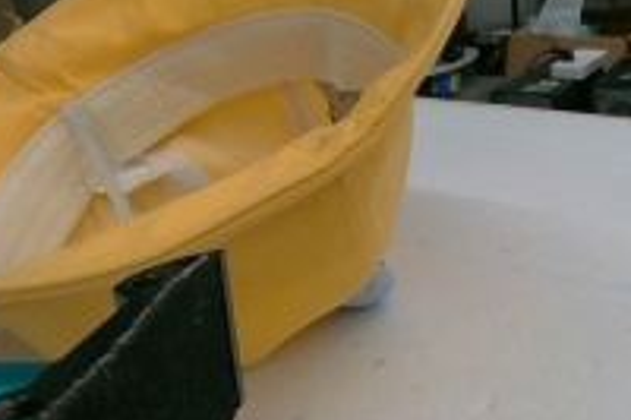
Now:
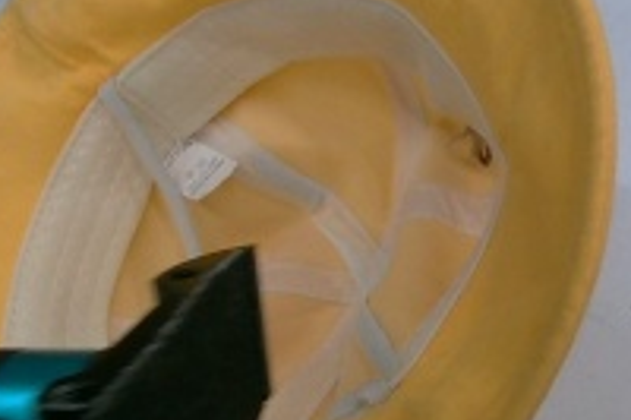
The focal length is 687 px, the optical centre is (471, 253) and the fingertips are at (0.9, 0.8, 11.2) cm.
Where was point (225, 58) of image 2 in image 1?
[169, 94]
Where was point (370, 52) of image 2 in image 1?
[286, 74]
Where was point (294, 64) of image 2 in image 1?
[223, 104]
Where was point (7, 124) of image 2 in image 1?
out of view
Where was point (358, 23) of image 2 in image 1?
[280, 45]
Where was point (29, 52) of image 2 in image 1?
[4, 82]
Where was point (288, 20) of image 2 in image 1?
[225, 52]
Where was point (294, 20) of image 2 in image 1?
[230, 53]
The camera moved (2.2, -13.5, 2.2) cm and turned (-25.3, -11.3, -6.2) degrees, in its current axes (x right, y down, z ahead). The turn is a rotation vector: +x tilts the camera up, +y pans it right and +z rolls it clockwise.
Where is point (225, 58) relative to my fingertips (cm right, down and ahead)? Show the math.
In image 1: (169, 94)
Lens distortion: small
Without the rotation = (169, 94) rotated by (25.3, 11.3, 6.2) degrees = (309, -296)
Parallax in y = -296 - 58 = -354 px
Pixels from centre = -296 - 253 = -549 px
Depth = (focal length * move down - pixels from centre * move ahead) / parallax = (687 * (-13.5) - (-549) * 2.2) / (-354) = (-9274.5 - (-1207.8)) / (-354) = -8066.7 / (-354) = 22.8 cm
Right of the camera = (x - centre x) * depth / focal length = (225 - 471) * 22.8 / 687 = -8.2 cm
Down from the camera = (y - centre y) * depth / focal length = (58 - 253) * 22.8 / 687 = -6.5 cm
From the fingertips = (right, down, depth) - fingertips = (-8.2, -6.5, 22.8) - (0.9, 0.8, 11.2) = (-9.1, -7.3, 11.6) cm
Between the fingers? no
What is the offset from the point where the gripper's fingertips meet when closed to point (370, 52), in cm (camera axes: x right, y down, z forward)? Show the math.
In image 1: (286, 74)
Lens distortion: small
Without the rotation = (286, 74) rotated by (25.3, 11.3, 6.2) degrees = (442, -325)
Parallax in y = -325 - 52 = -377 px
Pixels from centre = -325 - 253 = -578 px
Depth = (focal length * move down - pixels from centre * move ahead) / parallax = (687 * (-13.5) - (-578) * 2.2) / (-377) = (-9274.5 - (-1271.6)) / (-377) = -8002.9 / (-377) = 21.2 cm
Right of the camera = (x - centre x) * depth / focal length = (370 - 471) * 21.2 / 687 = -3.1 cm
Down from the camera = (y - centre y) * depth / focal length = (52 - 253) * 21.2 / 687 = -6.2 cm
From the fingertips = (right, down, depth) - fingertips = (-3.1, -6.2, 21.2) - (0.9, 0.8, 11.2) = (-4.0, -7.0, 10.0) cm
Between the fingers? no
